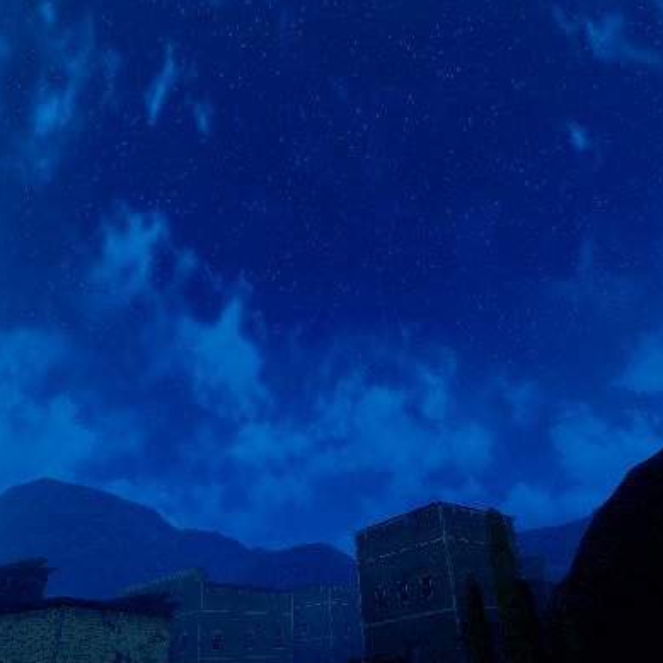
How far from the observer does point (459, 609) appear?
1171 inches

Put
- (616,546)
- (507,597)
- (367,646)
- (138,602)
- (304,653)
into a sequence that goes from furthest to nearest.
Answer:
(304,653) > (138,602) > (367,646) > (616,546) > (507,597)

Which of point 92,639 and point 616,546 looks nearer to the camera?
point 616,546

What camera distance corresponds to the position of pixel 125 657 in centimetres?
3333

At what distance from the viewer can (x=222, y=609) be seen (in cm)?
5079

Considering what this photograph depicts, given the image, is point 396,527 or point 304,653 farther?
point 304,653

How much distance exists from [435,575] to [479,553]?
3735 millimetres

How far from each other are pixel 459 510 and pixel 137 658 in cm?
2264

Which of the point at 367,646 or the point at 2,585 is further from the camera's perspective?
the point at 2,585

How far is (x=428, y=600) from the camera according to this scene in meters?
31.2

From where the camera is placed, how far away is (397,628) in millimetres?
32276

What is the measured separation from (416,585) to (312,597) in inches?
1678

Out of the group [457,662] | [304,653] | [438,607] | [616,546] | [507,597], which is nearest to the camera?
[507,597]

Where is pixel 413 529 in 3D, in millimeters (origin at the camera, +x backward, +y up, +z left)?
(-34061, -12972, -5424)

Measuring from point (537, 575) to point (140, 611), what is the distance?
36203 mm

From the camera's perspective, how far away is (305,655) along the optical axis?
66177 mm

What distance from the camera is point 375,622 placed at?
111ft

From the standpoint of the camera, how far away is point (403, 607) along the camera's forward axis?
3251cm

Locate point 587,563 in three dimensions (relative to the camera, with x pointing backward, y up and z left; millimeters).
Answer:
(-11033, -5073, -5584)

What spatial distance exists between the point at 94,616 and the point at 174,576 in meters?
22.2

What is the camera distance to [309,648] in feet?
218

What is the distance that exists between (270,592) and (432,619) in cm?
2995

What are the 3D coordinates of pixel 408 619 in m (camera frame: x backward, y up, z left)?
(-31.91, -17.88, -4.82)
